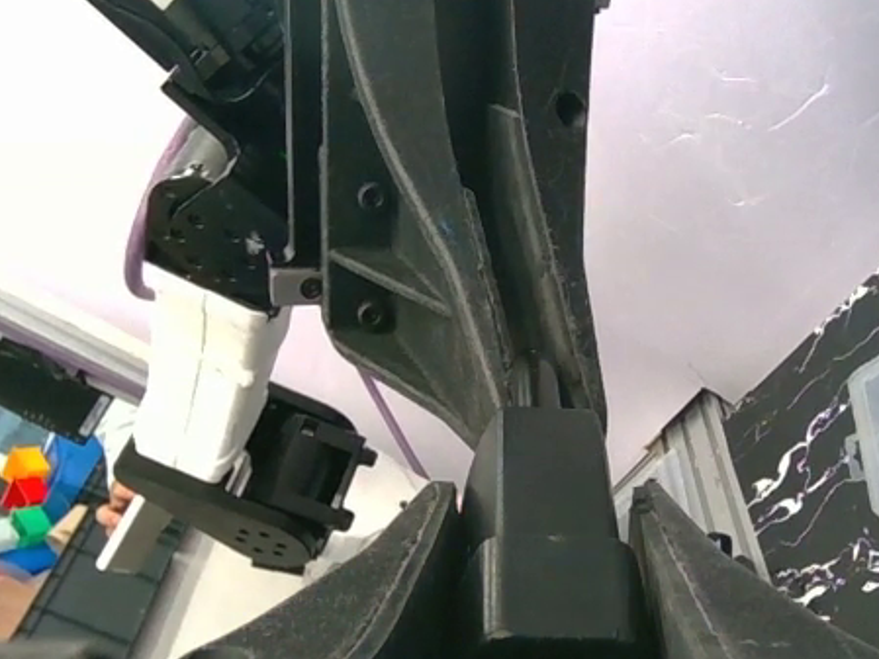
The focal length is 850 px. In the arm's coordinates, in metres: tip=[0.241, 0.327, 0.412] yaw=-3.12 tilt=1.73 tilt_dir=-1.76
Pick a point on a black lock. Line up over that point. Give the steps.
Black lock: at (541, 478)
Where the gripper would land: right of the picture
Offset right in the picture ≈ 0.017 m (as if seen from straight overhead; perspective puts the point's pixel left of the landing spot)
Offset up in the picture ≈ -0.019 m
Picture right, in the arm's axes = (cos(yaw), sin(yaw)) = (cos(-3.12), sin(-3.12)) = (-1.000, -0.022)
Picture up, in the arm's axes = (-sin(yaw), cos(yaw)) = (0.022, -1.000)
Move = offset right · picture right + offset up · picture up = 0.017 · (-1.000, -0.022) + (-0.019) · (0.022, -1.000) = (-0.017, 0.019) m
New position = tip + move = (0.241, 0.327) + (-0.017, 0.019) = (0.224, 0.346) m
Length of the move = √((-0.017)² + 0.019²) = 0.025 m
Lined up before moving (within 0.02 m)? 0.025 ≥ 0.02, so no
